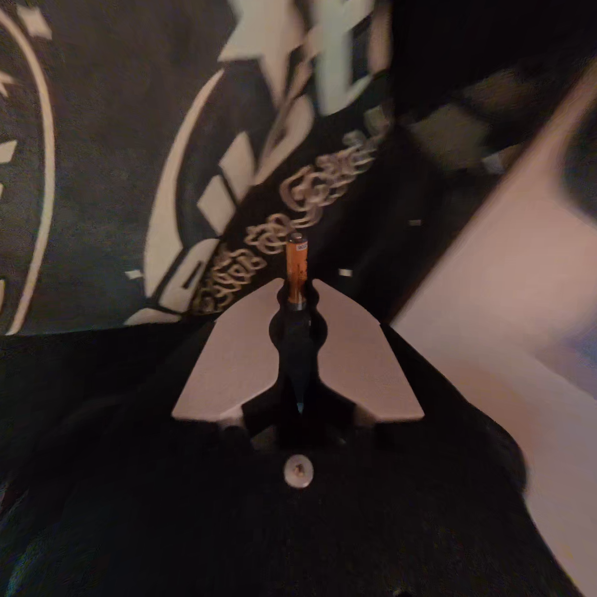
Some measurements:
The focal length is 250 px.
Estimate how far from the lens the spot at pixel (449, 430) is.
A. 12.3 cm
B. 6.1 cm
B.
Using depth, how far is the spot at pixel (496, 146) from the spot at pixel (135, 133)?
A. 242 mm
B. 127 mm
A.
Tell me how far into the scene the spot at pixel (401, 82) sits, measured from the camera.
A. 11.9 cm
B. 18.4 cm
B.
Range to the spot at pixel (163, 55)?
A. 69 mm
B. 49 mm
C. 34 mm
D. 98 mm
D.
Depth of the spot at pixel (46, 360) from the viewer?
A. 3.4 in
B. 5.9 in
B.
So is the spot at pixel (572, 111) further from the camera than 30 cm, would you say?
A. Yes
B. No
B.
